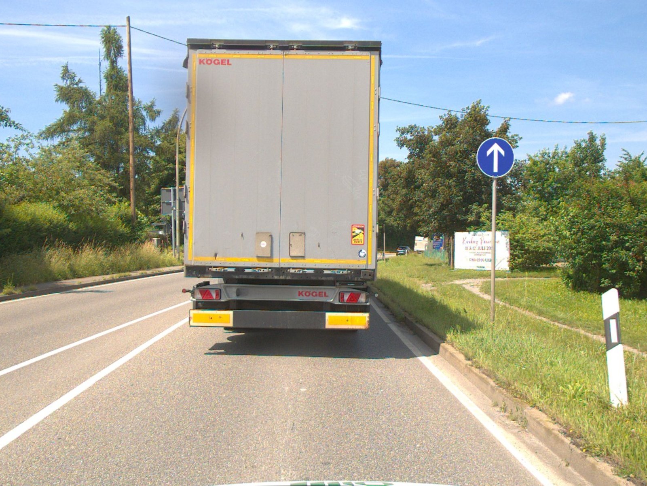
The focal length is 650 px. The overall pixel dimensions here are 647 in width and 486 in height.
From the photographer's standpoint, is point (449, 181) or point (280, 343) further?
point (449, 181)

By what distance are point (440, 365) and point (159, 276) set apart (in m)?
19.5

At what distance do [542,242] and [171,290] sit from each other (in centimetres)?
1760

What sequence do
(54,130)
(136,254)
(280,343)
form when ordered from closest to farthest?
(280,343) → (136,254) → (54,130)

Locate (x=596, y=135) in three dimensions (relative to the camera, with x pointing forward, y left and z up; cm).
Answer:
(4566, -1889, 707)

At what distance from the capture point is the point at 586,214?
65.2 feet

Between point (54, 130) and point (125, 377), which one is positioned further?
point (54, 130)

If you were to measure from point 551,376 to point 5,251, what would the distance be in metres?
18.0

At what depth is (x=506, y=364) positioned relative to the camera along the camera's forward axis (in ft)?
22.4

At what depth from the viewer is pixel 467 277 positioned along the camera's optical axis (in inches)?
1139

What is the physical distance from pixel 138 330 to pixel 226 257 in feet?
10.4

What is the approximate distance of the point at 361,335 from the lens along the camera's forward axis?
1082 centimetres

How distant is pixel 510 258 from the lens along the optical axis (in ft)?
99.6

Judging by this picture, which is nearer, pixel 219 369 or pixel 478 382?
pixel 478 382

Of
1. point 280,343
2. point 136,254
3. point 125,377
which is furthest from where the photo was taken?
point 136,254

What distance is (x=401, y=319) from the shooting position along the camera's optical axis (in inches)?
505

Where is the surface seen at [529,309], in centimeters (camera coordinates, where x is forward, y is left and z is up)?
(1541, -483, -148)

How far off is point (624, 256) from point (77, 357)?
14.9 metres

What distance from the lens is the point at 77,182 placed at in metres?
25.6

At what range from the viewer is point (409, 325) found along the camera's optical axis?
39.8ft

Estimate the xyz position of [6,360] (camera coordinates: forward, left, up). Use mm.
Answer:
(8096, 3979, -1397)

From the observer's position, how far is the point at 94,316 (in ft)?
42.0

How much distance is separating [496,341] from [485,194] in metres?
28.3
